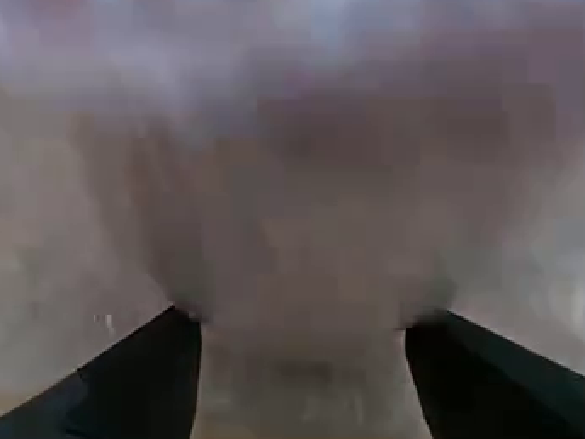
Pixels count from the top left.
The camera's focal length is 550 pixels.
pixel (320, 227) range from camera (metres) = 0.125
camera range to pixel (101, 233) (metres) = 0.124
real distance pixel (352, 182) to pixel (215, 438) (metres) = 0.064
pixel (415, 245) observed depth (metres) = 0.125
